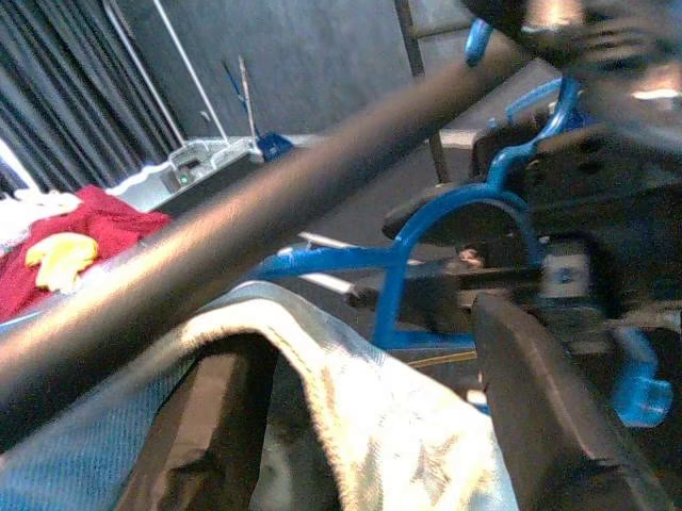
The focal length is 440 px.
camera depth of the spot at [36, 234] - 108.8cm
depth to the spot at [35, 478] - 7.4cm
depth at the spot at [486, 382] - 9.5cm
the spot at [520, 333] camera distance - 7.8cm
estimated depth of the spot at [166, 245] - 7.8cm
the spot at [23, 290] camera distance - 100.2cm
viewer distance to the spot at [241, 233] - 8.2cm
